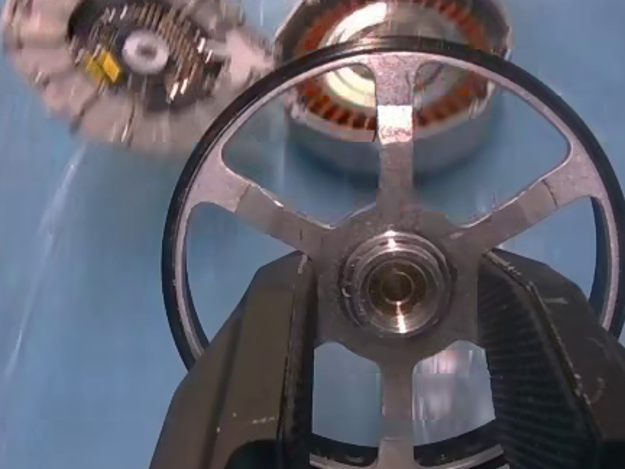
the spoked rotor at <394, 139> ↔ the spot at <557, 122> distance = 29 mm
the spoked rotor at <394, 139> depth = 99 mm
depth of the spot at <207, 406> = 67 mm
